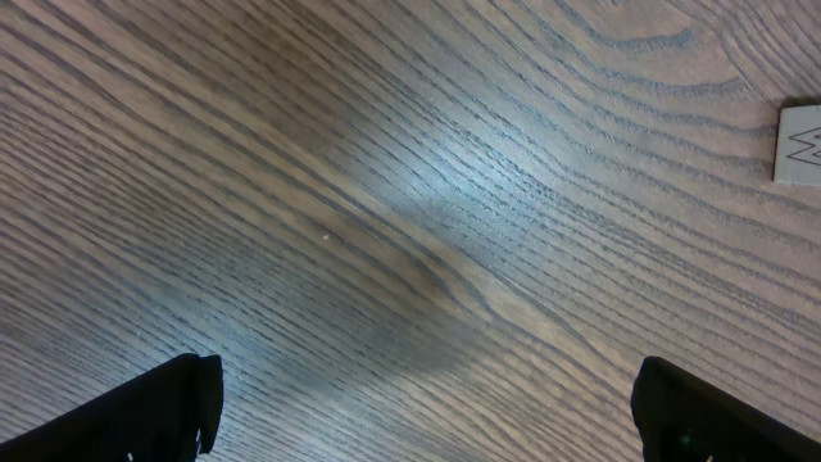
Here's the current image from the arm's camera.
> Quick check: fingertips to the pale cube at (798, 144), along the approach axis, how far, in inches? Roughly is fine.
approximately 4 in
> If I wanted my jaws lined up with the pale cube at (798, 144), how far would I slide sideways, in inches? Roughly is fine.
6 in right
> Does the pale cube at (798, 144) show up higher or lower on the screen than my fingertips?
higher
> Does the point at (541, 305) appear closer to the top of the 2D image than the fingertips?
yes
